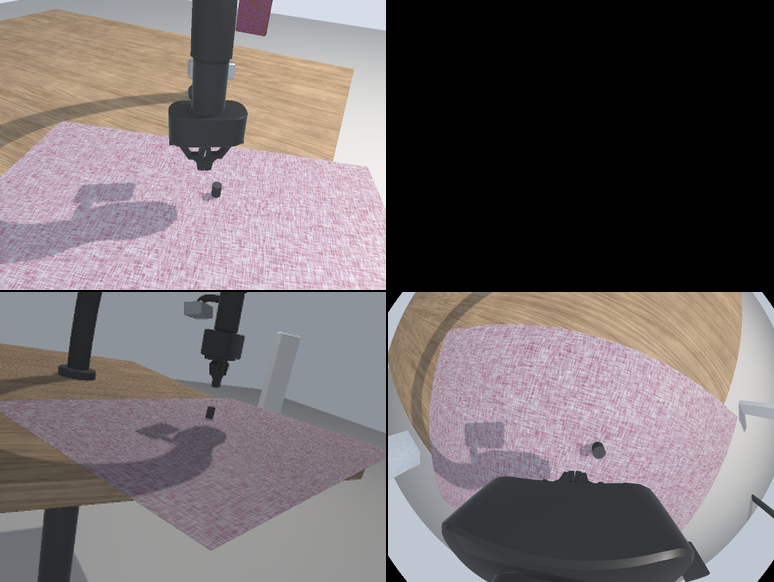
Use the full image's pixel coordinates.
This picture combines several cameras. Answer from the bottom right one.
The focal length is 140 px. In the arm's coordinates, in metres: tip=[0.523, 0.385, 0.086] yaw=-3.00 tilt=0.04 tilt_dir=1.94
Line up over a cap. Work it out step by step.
Cap: at (598, 450)
Spot straight below the gripper: (578, 452)
Offset right in the picture ≈ 0.025 m
Offset up in the picture ≈ 0.013 m
Picture right, in the arm's axes = (cos(yaw), sin(yaw)) = (cos(-3.00), sin(-3.00)) = (-0.990, -0.141)
Picture up, in the arm's axes = (-sin(yaw), cos(yaw)) = (0.141, -0.990)
Move = offset right × picture right + offset up × picture up = 0.025 × (-0.990, -0.141) + 0.013 × (0.141, -0.990) = (-0.023, -0.016) m
New position = tip + move = (0.523, 0.385) + (-0.023, -0.016) = (0.500, 0.369) m
Length of the move = √((-0.023)² + (-0.016)²) = 0.028 m
Already lined up (within 0.02 m)? 0.028 ≥ 0.02, so no
